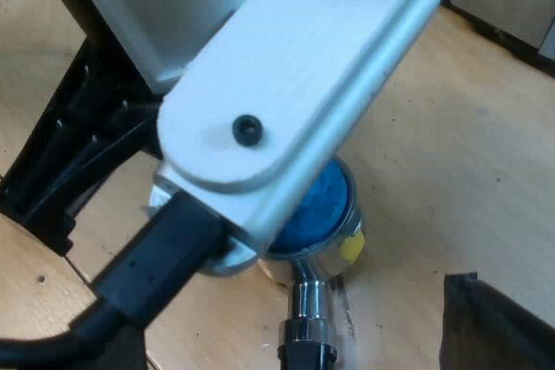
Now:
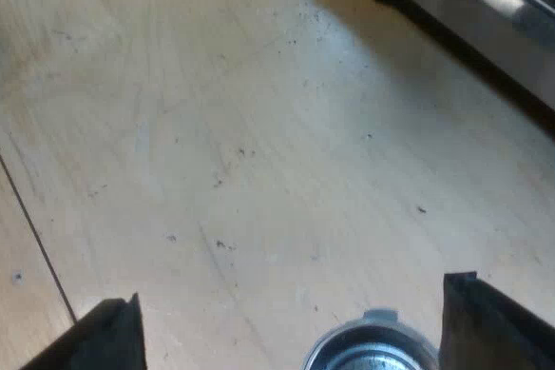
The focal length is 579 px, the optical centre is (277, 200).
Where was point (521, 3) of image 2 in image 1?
out of view
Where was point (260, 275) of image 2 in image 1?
hidden
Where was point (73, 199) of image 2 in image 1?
[21, 131]
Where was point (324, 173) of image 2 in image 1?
hidden
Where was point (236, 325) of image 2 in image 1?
hidden
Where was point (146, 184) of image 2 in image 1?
hidden
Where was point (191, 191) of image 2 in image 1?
hidden
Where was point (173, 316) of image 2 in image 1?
[127, 205]
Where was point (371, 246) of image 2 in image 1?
hidden
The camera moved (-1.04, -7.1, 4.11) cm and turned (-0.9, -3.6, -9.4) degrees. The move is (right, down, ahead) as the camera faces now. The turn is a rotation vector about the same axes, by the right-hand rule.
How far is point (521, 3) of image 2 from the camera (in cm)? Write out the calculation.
Same point in image 1: out of view, so can't triangulate
Estimated depth ≈ 28.2 cm
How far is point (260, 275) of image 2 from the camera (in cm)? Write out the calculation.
Same point in image 1: hidden, so can't triangulate
Estimated depth ≈ 28.9 cm
